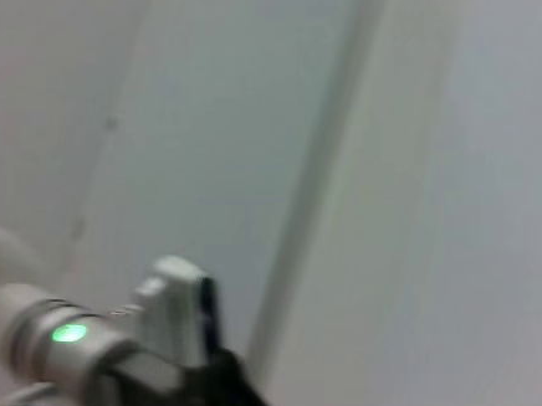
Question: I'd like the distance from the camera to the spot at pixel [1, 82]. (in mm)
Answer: ~1447 mm

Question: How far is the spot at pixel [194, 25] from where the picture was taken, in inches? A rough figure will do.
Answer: ~54 in

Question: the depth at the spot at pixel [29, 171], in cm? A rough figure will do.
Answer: ~146 cm

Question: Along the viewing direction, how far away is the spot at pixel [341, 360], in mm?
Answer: ~986 mm

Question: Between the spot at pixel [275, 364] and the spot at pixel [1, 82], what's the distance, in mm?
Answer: ~754 mm

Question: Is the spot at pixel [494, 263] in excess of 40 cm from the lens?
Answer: Yes

